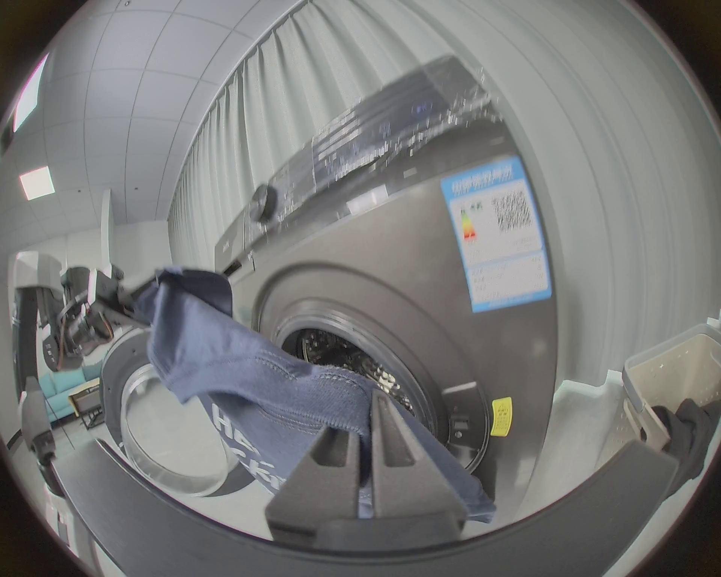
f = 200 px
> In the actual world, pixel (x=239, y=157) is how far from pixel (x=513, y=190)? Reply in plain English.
It's about 158.9 cm.
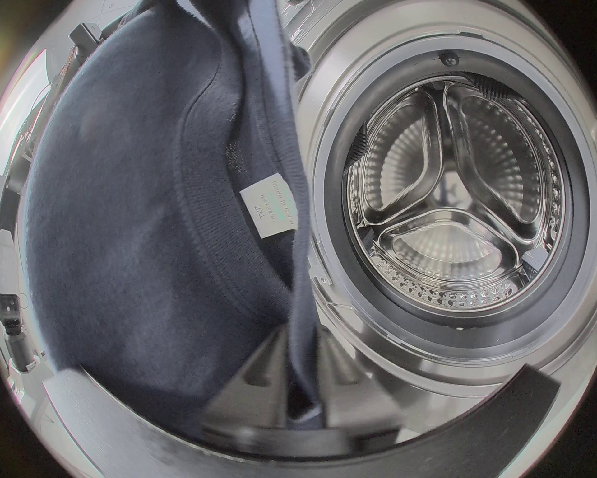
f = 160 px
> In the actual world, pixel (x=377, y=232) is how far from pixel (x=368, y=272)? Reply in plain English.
It's about 25.7 cm.
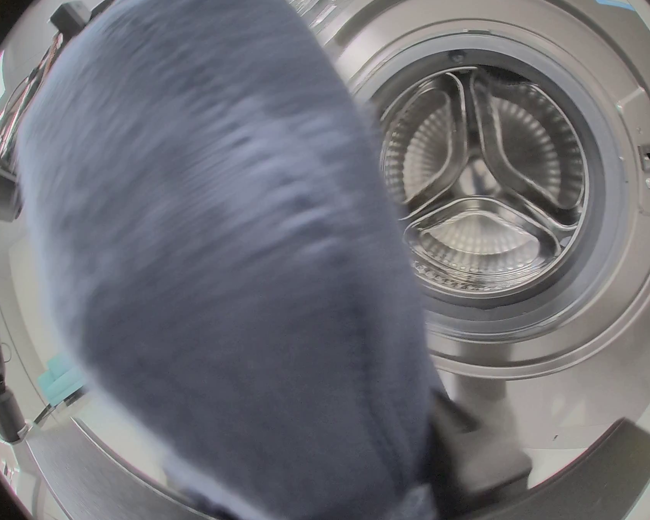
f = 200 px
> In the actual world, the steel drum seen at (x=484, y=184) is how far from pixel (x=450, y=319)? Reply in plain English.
It's about 31.5 cm.
